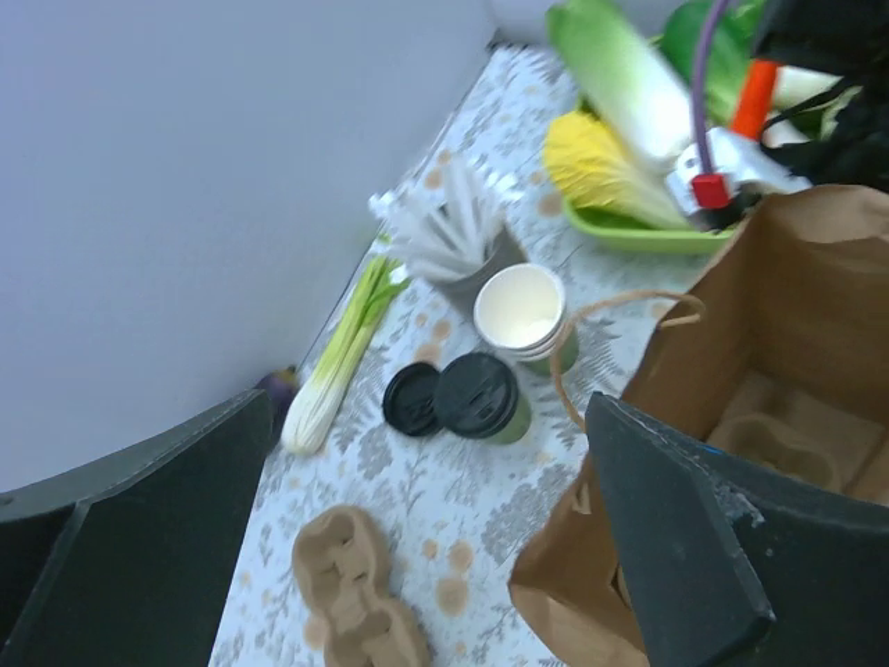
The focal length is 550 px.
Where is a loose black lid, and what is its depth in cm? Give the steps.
Location: (413, 399)
Edges: (409, 366), (413, 437)
Apparent size = √((413 − 409)² + (437 − 366)²) = 71 px
Actual size ≈ 9.0 cm
Depth = focal length × actual size ÷ apparent size = 550 × 9.0 ÷ 71 = 69.7 cm
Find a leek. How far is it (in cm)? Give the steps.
Location: (341, 355)
Edges: (325, 346), (357, 363)
Apparent size = √((357 − 325)² + (363 − 346)²) = 36 px
Actual size ≈ 5.0 cm
Depth = focal length × actual size ÷ apparent size = 550 × 5.0 ÷ 36 = 76.4 cm
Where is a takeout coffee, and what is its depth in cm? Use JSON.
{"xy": [482, 399], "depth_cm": 53.6}
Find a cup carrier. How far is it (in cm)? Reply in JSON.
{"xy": [778, 446], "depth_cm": 47.1}
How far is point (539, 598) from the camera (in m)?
0.28
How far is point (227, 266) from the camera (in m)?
0.69
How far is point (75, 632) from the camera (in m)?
0.07
